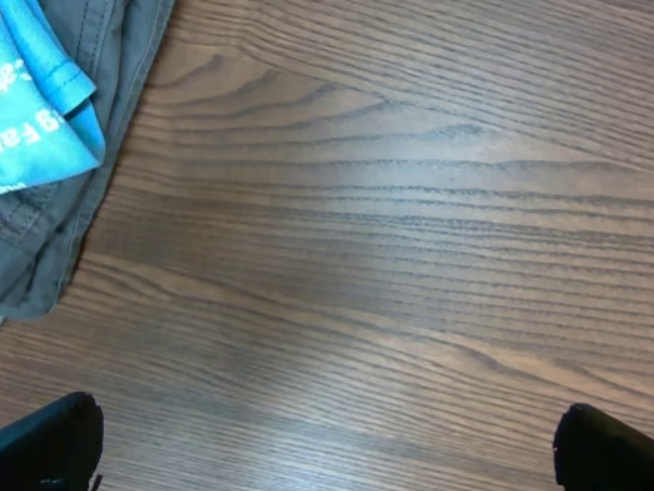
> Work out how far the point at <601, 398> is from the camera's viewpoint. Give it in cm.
The point at <601, 398> sits about 29.2 cm away.
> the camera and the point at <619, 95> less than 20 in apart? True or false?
true
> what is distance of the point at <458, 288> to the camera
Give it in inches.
The point at <458, 288> sits about 11.1 in away.
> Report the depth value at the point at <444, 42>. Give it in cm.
The camera is 26.3 cm from the point at <444, 42>.
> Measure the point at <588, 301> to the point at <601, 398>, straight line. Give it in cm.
Roughly 6.3 cm in a straight line.
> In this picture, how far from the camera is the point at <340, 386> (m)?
0.286 m.
